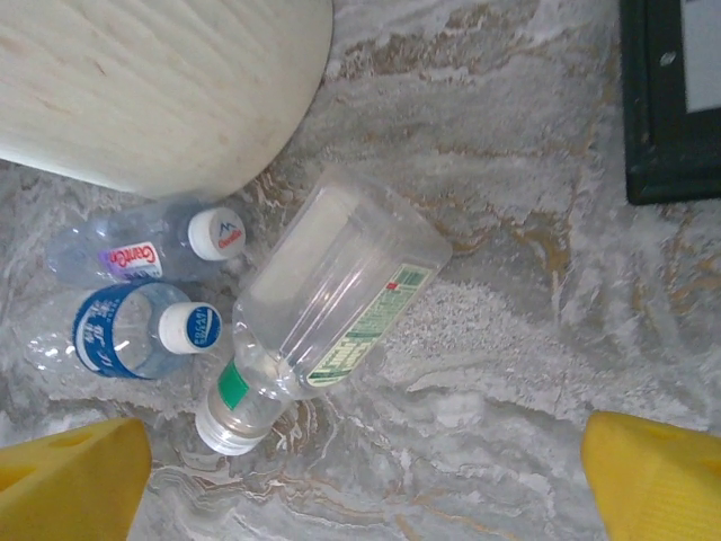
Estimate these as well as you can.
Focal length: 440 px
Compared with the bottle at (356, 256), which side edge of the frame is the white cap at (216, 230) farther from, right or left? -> right
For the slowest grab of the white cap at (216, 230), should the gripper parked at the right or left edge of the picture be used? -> right
